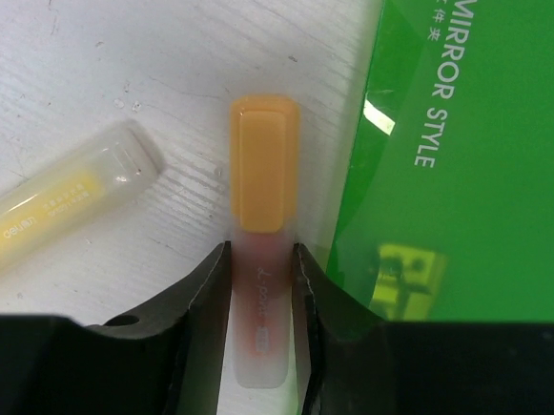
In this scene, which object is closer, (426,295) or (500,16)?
(500,16)

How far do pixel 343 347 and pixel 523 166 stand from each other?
124 mm

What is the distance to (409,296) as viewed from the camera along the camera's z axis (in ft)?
0.485

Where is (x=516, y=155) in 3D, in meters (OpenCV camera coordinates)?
(0.085, -0.018, 0.131)

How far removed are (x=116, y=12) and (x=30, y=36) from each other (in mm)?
31

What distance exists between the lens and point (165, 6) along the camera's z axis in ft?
0.400

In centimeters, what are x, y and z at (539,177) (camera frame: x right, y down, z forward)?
(9.5, -1.1, 13.3)

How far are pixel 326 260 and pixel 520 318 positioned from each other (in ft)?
0.279

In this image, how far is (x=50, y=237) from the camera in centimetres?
13.6

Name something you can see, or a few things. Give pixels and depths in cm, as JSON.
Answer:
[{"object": "orange highlighter", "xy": [263, 168], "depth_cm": 12.2}]

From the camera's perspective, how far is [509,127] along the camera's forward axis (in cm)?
12.7

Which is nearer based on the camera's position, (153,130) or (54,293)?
(153,130)

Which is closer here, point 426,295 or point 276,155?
point 276,155

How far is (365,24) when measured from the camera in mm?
123

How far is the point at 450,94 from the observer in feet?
0.406

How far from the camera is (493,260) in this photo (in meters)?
0.144

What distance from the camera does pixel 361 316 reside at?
79 millimetres

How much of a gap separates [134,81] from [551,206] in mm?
158
